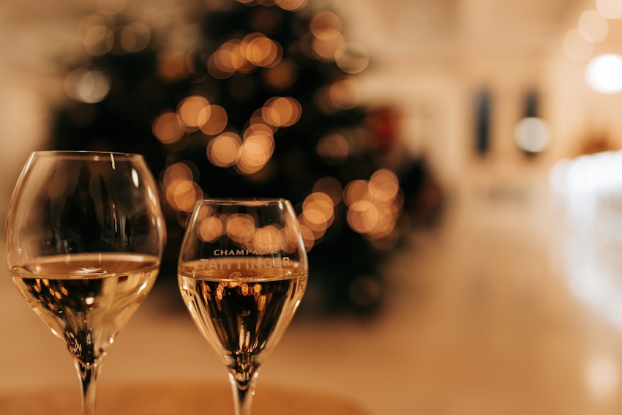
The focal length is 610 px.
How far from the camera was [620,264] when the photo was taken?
555 cm

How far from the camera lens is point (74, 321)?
461 mm

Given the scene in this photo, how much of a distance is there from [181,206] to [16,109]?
11.6 meters

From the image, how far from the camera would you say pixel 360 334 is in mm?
3066

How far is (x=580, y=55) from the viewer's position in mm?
10442

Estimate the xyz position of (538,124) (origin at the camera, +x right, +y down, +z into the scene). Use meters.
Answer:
(4.77, -1.75, 12.81)

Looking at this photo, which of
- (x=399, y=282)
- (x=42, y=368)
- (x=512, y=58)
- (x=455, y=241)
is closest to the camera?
(x=42, y=368)

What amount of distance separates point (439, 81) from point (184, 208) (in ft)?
39.2

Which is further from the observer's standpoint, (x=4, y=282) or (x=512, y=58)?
(x=512, y=58)

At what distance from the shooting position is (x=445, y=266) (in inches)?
210

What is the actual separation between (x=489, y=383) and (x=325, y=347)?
2.57 ft

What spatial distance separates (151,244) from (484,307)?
3440 millimetres

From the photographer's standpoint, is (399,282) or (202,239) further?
(399,282)

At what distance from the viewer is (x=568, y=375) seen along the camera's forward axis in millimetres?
2478

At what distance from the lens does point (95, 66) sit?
3.44m

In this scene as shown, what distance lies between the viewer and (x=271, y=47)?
3.00m

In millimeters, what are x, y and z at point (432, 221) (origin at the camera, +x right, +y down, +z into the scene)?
(1781, 203, 8935)

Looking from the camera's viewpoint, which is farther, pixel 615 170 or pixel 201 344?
pixel 615 170

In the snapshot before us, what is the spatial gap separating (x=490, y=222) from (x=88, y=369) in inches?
398

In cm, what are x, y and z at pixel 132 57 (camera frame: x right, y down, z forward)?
(-100, -84, 340)

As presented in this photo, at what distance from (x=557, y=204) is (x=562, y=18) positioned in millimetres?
3321

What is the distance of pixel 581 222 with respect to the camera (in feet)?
29.3

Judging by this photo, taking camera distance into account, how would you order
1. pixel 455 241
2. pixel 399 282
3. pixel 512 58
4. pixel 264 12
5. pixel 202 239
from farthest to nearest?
pixel 512 58
pixel 455 241
pixel 399 282
pixel 264 12
pixel 202 239
